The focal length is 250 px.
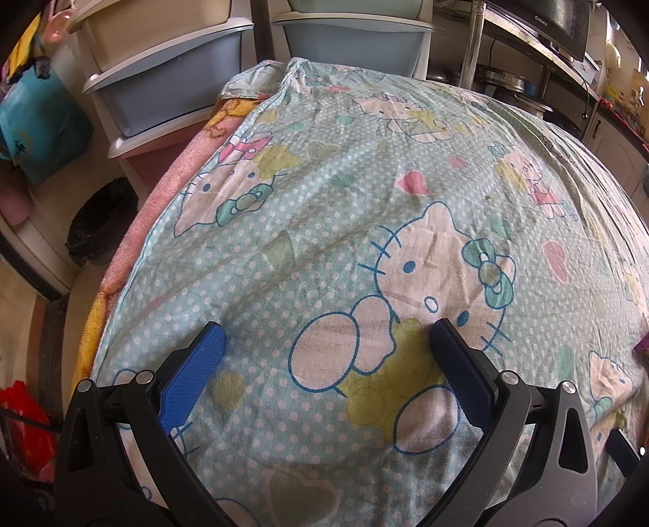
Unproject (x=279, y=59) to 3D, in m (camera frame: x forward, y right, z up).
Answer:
(0.344, -0.081, 0.361)

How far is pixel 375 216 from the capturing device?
0.14m

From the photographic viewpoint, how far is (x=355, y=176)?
159 millimetres

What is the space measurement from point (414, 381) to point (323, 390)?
1.51 inches

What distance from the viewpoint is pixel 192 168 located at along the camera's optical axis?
171mm

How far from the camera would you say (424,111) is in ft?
0.79

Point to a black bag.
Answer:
(99,223)

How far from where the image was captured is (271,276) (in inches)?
4.64

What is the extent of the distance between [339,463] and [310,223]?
11.6cm

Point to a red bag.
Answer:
(32,442)

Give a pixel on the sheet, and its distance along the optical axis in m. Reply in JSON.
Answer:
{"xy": [365, 202], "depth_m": 0.144}

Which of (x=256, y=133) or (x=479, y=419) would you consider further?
(x=256, y=133)

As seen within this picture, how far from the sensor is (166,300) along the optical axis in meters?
0.10

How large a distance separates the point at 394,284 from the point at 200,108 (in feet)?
1.47

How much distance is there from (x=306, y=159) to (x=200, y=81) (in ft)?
1.07

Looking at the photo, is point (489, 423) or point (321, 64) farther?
point (321, 64)

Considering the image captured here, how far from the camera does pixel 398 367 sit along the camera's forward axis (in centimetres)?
9.6

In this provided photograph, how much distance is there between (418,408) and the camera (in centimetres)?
8.5

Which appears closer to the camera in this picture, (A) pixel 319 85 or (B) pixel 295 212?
(B) pixel 295 212

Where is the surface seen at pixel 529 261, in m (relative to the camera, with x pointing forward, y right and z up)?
(0.121, 0.133, -0.002)
